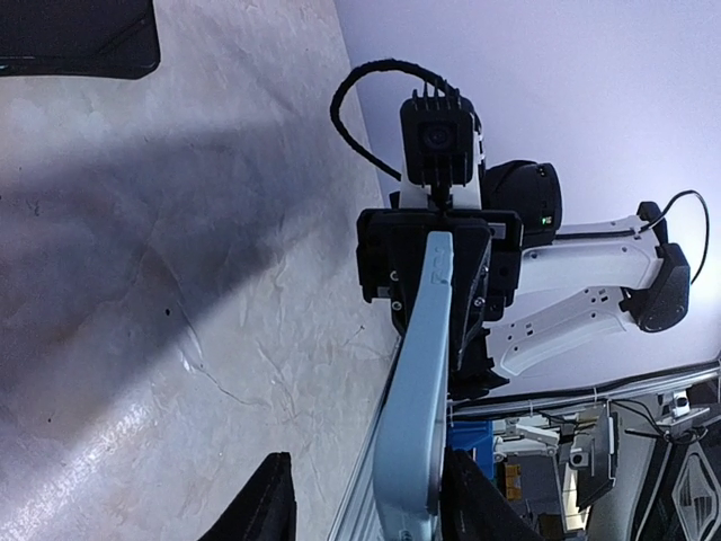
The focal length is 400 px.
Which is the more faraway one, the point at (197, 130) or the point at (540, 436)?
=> The point at (540, 436), it's more distant.
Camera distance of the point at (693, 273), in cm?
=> Roughly 59.2 centimeters.
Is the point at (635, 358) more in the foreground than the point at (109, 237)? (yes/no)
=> No.
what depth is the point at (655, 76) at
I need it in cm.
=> The camera is 49.8 centimeters from the point at (655, 76).
